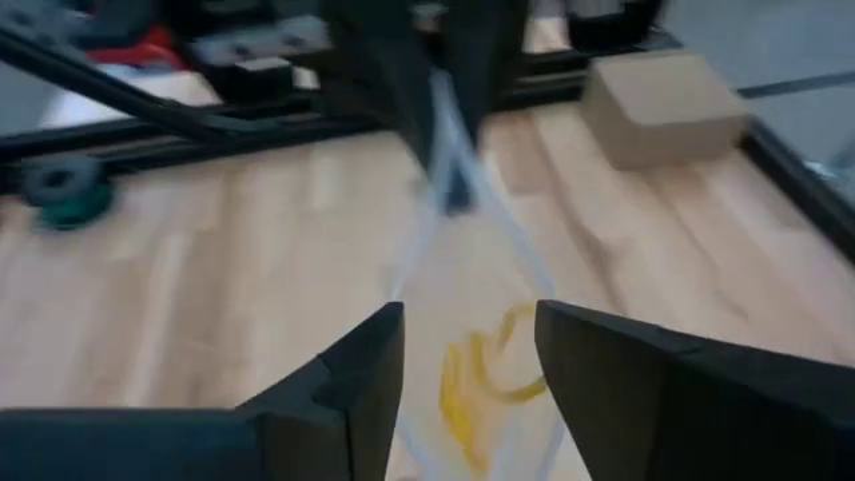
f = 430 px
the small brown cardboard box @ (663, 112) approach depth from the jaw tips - 11.4 inches
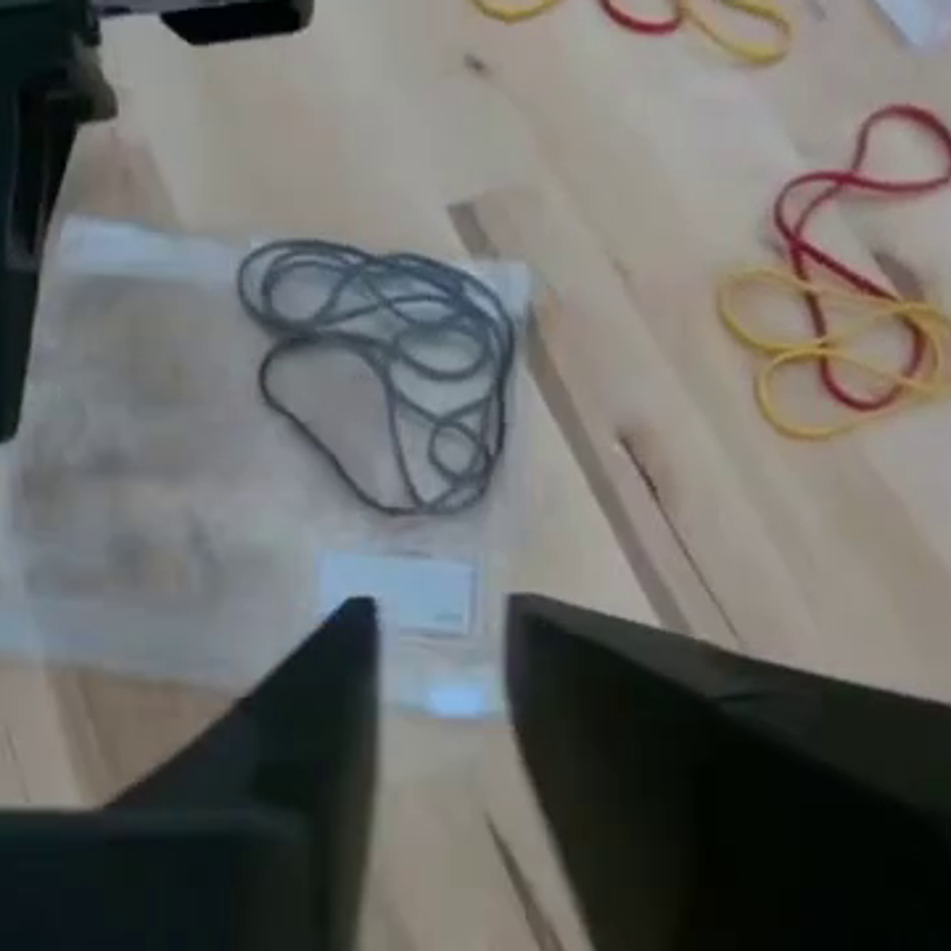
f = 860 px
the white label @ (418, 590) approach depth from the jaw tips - 5.3 inches
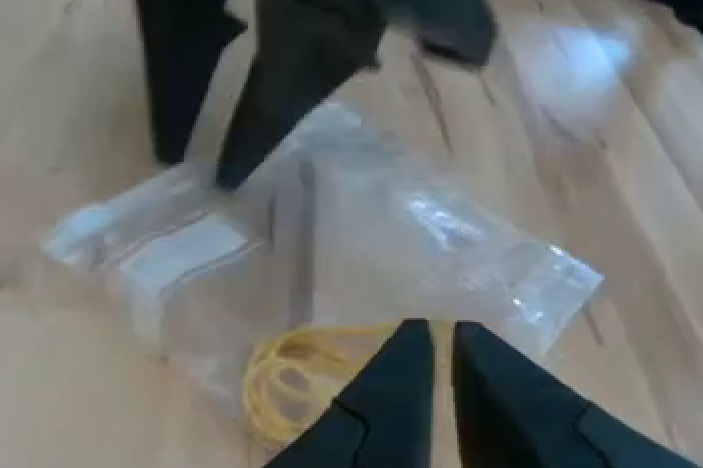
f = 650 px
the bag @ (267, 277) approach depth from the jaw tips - 4.8 inches
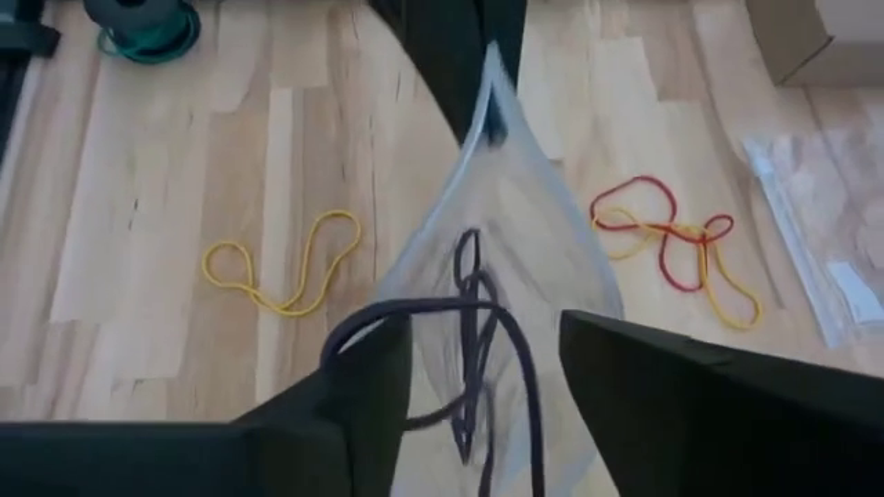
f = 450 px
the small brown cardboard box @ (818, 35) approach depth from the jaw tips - 10.9 inches
